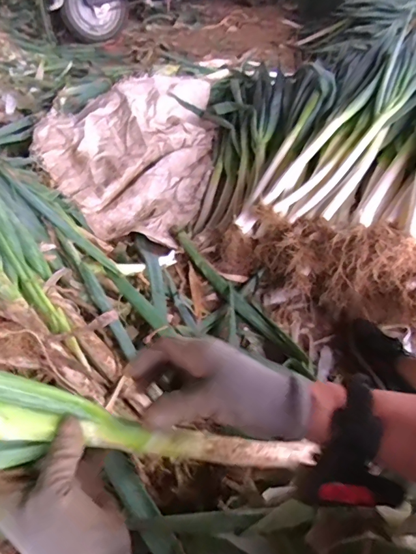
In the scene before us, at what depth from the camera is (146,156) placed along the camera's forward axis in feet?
4.460

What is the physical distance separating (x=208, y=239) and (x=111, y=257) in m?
0.257

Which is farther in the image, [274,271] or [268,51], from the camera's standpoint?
[268,51]

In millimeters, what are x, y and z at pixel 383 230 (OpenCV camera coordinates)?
(352, -94, 840)

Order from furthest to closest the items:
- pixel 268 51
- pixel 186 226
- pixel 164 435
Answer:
1. pixel 268 51
2. pixel 186 226
3. pixel 164 435

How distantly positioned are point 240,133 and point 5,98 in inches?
35.05

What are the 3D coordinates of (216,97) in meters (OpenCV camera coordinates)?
(0.031, -0.689, 1.605)

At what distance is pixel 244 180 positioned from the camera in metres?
1.227

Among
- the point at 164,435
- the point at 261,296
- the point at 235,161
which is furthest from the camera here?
the point at 235,161

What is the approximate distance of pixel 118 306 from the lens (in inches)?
35.35

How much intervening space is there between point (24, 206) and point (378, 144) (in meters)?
0.860

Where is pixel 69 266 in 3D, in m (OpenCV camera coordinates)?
(-0.284, -0.022, 0.858)

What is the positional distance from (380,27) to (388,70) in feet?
2.399

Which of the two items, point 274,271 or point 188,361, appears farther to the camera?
point 274,271

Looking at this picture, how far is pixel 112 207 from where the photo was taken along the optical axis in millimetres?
1233

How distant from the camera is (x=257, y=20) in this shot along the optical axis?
7.557ft

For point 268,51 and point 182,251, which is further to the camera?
point 268,51

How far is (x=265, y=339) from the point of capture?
35.85 inches

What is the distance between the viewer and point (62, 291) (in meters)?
0.785

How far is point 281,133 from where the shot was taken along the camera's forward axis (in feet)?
4.102

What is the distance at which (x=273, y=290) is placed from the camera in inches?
40.50

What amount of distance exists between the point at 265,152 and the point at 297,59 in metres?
1.030

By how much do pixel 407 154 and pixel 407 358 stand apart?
539 mm
